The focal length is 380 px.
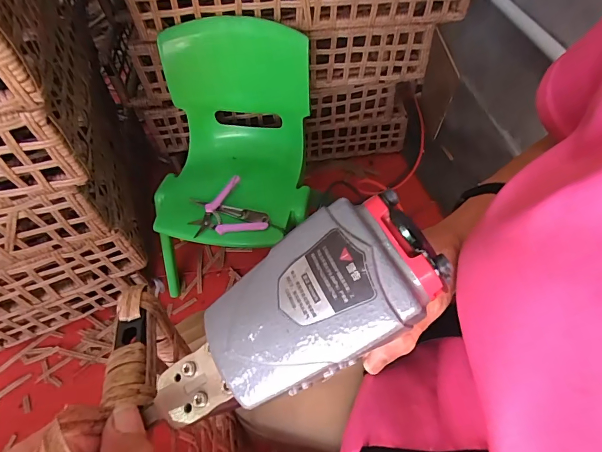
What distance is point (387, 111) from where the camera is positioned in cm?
104.1

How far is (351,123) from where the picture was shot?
1.052 metres

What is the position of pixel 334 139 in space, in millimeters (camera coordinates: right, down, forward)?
(100, -255, 1119)

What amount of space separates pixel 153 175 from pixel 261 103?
55.9 centimetres

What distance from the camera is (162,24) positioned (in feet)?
2.384

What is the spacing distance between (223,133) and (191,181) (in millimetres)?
136

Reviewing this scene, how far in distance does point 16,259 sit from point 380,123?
2.928ft

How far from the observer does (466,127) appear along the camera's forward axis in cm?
115.1

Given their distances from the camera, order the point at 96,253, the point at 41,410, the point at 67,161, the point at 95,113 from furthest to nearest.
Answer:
1. the point at 95,113
2. the point at 41,410
3. the point at 96,253
4. the point at 67,161

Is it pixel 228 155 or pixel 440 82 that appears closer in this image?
pixel 228 155

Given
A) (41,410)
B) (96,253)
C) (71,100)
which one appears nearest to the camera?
(71,100)

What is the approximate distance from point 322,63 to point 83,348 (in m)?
0.839

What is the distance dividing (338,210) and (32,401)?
969mm

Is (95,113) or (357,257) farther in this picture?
(95,113)

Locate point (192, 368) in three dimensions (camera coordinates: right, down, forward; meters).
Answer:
(-0.055, 0.072, 0.192)

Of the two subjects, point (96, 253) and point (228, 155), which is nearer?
point (96, 253)

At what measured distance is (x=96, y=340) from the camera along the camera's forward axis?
0.881m

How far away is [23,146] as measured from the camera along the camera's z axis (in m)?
0.472

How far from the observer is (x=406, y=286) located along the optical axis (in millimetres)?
145

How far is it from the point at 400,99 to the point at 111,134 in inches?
34.07

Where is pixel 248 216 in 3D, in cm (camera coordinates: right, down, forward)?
(-10.2, -1.7, 74.1)

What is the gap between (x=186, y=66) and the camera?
2.526 ft

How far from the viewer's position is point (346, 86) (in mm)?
931
